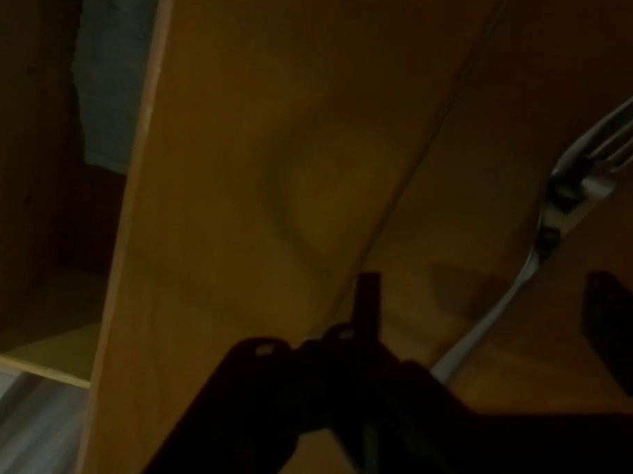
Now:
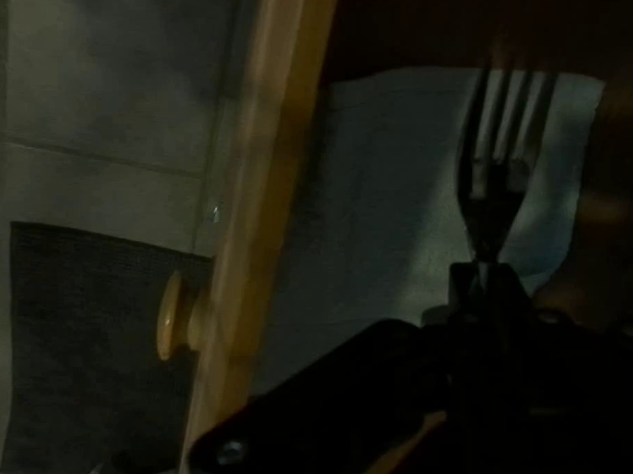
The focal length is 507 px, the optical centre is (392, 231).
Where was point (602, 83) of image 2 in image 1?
out of view
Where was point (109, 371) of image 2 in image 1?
hidden
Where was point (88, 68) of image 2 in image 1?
out of view
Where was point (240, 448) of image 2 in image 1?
on the gripper
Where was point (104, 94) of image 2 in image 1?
out of view
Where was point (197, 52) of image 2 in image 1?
out of view
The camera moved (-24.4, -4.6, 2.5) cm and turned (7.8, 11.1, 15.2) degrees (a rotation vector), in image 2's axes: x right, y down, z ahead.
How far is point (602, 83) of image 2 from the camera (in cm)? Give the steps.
Same point in image 1: out of view, so can't triangulate
Depth by eye ≈ 32.6 cm
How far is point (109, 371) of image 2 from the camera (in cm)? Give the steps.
Same point in image 1: hidden, so can't triangulate
Depth by eye ≈ 104.2 cm
